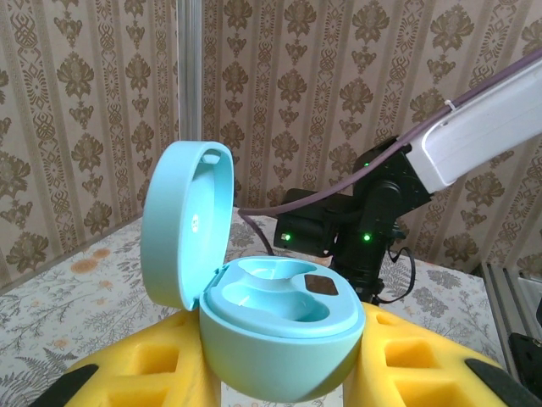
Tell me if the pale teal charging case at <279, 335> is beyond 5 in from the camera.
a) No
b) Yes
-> a
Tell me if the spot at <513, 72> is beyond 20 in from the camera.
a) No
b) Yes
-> a
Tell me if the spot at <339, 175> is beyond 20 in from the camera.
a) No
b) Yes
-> b
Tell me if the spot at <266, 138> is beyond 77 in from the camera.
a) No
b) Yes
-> a
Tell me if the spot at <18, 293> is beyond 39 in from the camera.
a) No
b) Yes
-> a
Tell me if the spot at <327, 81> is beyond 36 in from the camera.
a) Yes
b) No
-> b
